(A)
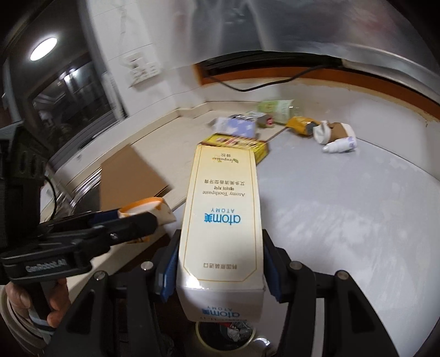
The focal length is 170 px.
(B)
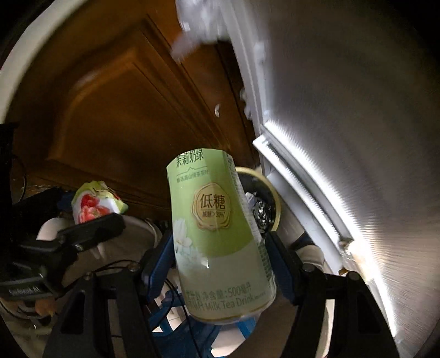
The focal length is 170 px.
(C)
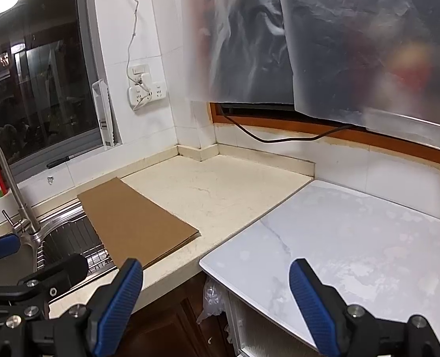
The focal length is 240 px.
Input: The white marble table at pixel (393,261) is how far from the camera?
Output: Depth: 12.1 in.
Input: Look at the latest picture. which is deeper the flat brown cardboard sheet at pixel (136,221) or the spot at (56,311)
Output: The flat brown cardboard sheet at pixel (136,221) is the more distant one.
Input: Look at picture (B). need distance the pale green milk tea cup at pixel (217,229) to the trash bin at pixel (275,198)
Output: About 14.2 in.
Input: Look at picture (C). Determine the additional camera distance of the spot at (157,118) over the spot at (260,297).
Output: That's about 22.8 in.
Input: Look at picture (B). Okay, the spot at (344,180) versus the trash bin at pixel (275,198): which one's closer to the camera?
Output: That's the spot at (344,180).
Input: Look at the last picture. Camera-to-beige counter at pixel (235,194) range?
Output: About 23.4 in.
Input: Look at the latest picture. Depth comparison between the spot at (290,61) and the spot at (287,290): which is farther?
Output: The spot at (290,61) is more distant.
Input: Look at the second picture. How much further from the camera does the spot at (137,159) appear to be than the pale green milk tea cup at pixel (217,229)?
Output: My estimate is 7.1 in.
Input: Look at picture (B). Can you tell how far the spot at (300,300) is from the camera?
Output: Depth: 2.3 in.
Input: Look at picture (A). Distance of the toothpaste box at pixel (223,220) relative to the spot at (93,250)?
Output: Approximately 3.6 in.
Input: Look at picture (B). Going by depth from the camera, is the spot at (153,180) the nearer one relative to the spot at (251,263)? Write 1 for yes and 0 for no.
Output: 0
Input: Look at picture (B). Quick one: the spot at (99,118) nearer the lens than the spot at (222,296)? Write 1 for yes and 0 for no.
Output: 0
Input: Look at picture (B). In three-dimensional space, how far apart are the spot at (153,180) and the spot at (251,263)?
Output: Somewhere around 12.5 in.
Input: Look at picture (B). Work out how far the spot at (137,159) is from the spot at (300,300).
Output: About 11.9 in apart.
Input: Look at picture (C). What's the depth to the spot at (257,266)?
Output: Roughly 14.5 in from the viewpoint.
